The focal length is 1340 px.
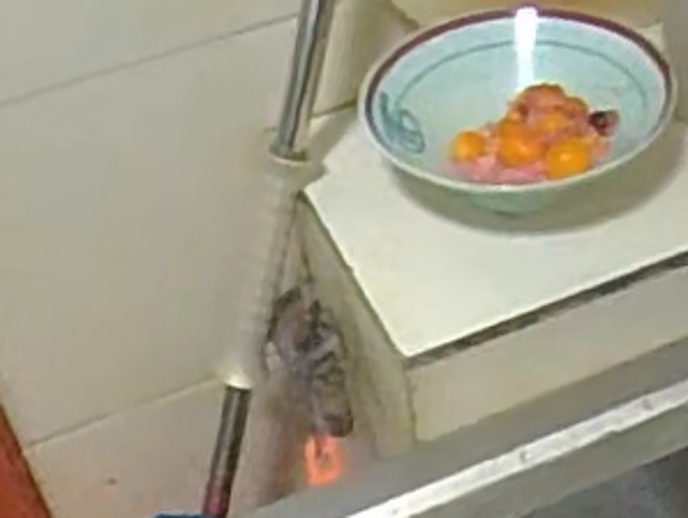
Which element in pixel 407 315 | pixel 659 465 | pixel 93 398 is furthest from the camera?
pixel 93 398

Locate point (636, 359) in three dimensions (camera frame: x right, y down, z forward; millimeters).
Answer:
(191, 66, 869)

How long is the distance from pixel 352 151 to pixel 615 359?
238 millimetres

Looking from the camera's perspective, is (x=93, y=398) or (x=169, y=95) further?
(x=93, y=398)

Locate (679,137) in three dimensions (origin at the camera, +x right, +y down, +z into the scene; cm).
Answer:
(23.0, -8.3, 90.9)

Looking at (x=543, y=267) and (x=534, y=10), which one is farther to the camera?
(x=534, y=10)

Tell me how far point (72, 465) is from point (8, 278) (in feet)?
0.62

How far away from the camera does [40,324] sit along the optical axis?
1.04m

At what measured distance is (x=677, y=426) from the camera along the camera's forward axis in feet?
2.77

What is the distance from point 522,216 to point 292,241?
17.8cm

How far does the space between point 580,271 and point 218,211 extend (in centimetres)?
27.5

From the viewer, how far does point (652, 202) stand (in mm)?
879

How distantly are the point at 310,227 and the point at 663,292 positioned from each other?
259mm

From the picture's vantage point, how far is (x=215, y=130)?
959 millimetres

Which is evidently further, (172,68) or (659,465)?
(172,68)

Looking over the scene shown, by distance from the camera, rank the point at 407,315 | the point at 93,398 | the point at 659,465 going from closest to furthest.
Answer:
the point at 659,465, the point at 407,315, the point at 93,398

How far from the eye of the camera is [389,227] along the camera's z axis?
36.26 inches

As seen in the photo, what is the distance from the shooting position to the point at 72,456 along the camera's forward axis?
3.644ft

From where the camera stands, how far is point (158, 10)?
1.04 m

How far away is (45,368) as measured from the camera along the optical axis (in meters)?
1.06

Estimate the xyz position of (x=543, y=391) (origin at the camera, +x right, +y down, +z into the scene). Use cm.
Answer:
(12.8, 8.5, 85.7)

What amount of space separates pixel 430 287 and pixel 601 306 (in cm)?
12.8

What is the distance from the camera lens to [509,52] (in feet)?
3.06
